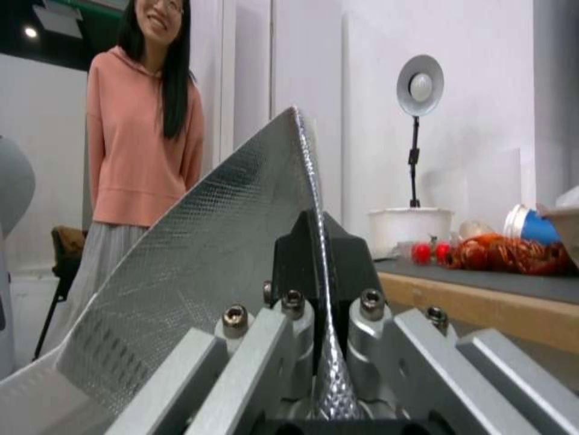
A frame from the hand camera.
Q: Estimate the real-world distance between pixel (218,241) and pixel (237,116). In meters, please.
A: 1.22
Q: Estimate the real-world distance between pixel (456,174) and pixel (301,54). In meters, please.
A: 0.83
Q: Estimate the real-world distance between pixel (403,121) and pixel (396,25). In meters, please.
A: 0.32
